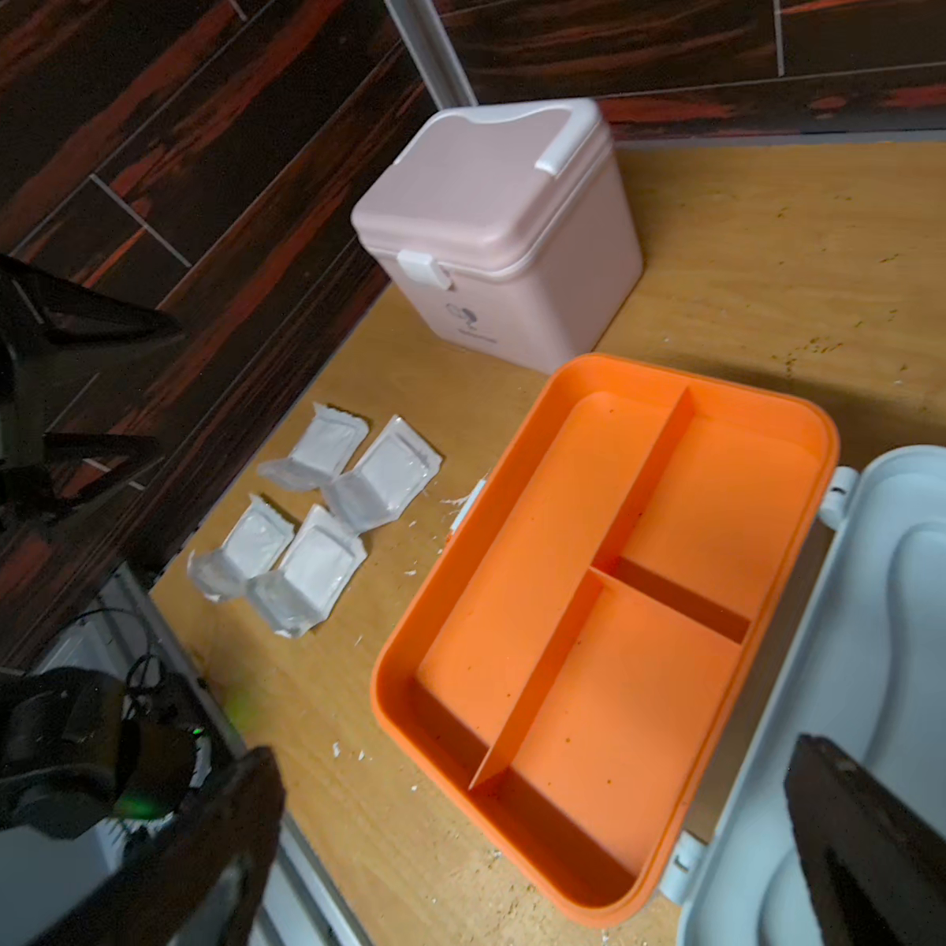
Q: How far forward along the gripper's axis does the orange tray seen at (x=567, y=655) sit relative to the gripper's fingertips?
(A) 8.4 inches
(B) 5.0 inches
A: B
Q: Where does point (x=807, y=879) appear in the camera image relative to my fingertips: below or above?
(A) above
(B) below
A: B
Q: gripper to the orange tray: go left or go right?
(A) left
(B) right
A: B
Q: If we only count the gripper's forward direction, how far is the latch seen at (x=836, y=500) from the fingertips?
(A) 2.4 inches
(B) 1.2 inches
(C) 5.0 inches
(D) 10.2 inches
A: C
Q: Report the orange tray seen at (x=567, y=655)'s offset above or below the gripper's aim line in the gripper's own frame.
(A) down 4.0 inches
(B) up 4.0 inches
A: A
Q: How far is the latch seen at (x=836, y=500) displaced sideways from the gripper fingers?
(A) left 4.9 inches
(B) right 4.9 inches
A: B
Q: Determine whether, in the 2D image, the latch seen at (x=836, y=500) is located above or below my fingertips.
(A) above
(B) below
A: A
